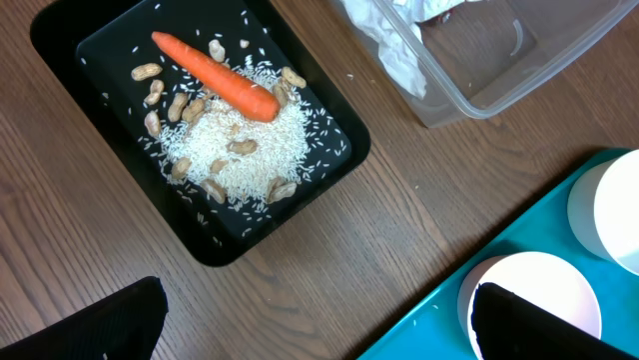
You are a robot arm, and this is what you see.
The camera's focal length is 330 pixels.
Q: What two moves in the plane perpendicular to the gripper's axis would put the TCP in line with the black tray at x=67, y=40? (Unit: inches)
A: Go 9.4 inches left and 2.3 inches up.
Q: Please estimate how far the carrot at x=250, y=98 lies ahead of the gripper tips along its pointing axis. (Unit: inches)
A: 8.6 inches more.
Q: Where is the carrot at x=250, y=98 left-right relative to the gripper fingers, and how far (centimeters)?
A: Something like 6.2 centimeters left.
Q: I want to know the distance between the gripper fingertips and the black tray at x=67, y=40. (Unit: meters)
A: 0.357 meters from the fingertips.
